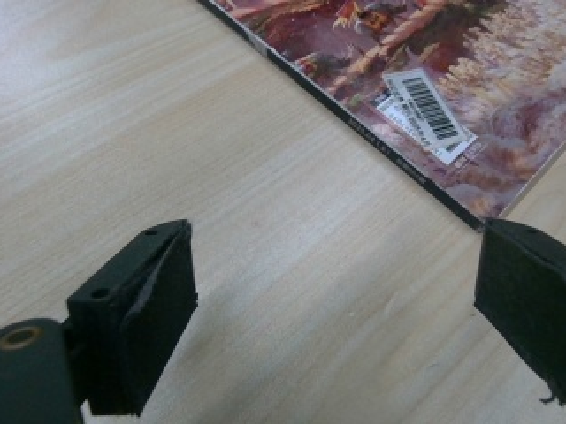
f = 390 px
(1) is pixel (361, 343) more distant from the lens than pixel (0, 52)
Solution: no
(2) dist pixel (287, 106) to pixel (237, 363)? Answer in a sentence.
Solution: My estimate is 98 mm.
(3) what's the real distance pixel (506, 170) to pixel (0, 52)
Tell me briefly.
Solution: Close to 207 mm.
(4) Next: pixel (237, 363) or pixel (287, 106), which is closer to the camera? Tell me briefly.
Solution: Should be pixel (237, 363).
